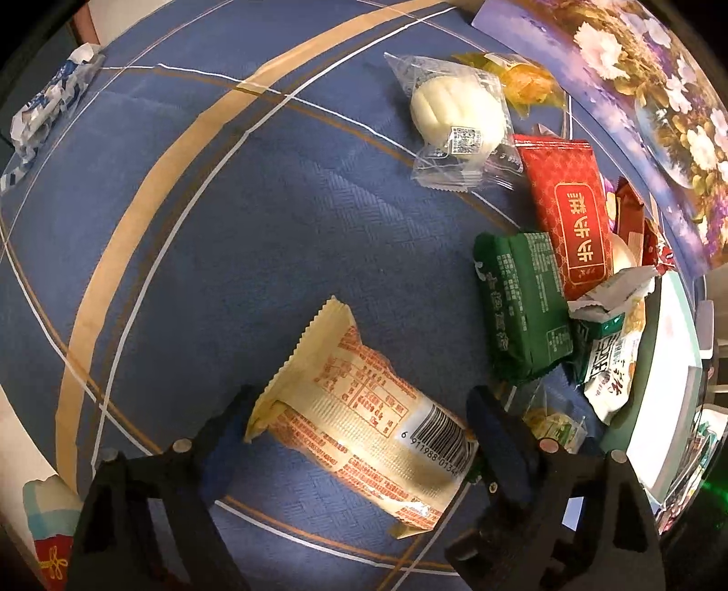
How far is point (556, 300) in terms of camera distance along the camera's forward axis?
0.392 ft

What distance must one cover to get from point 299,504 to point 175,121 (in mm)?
240

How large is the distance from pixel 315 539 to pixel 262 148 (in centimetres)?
21.4

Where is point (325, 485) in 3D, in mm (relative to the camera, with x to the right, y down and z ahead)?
(-18, 83, 115)

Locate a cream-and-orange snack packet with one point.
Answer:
(359, 423)

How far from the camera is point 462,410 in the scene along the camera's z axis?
0.130m

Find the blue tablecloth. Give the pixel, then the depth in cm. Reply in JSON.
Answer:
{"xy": [191, 237], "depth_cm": 11.7}

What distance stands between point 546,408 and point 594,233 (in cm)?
11.1

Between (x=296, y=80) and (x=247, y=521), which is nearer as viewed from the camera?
(x=247, y=521)

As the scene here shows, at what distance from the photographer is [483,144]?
0.116 meters

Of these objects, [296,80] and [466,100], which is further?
[296,80]

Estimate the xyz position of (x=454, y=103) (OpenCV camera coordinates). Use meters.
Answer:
(0.049, -0.112, 0.114)

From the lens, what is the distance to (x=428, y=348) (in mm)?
130

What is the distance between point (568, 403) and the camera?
0.468 ft

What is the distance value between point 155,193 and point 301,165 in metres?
0.087

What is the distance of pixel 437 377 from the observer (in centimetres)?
13.0

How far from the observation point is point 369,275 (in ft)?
0.425

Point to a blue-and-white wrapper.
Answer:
[49, 100]

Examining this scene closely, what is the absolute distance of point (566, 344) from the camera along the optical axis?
119mm

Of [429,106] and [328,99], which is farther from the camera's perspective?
[328,99]
